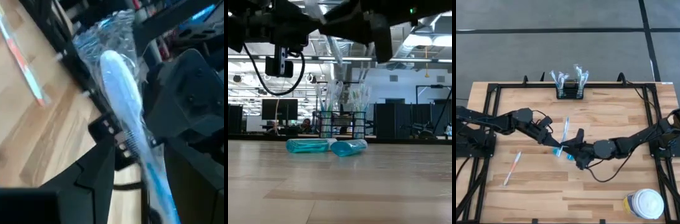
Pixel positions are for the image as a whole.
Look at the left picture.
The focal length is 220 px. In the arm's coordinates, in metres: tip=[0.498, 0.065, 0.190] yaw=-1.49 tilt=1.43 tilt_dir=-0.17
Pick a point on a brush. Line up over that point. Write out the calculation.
Brush: pixel (131, 127)
Going straight down, the gripper lands at: (139, 144)
Gap right in the picture: about -0.013 m
Gap up in the picture: about -0.001 m
Picture right, in the arm's axes = (cos(yaw), sin(yaw)) = (cos(-1.49), sin(-1.49)) = (0.081, -0.997)
Picture up, in the arm's axes = (-sin(yaw), cos(yaw)) = (0.997, 0.081)
Move = gap right * picture right + gap up * picture up = -0.013 * (0.081, -0.997) + (-0.001) * (0.997, 0.081) = (-0.002, 0.013) m
Target = tip + move = (0.498, 0.065) + (-0.002, 0.013) = (0.496, 0.078) m
Distance to move = sqrt((-0.002)^2 + 0.013^2) = 0.013 m
Lined up already (within 0.02 m)? 0.013 < 0.02, so yes
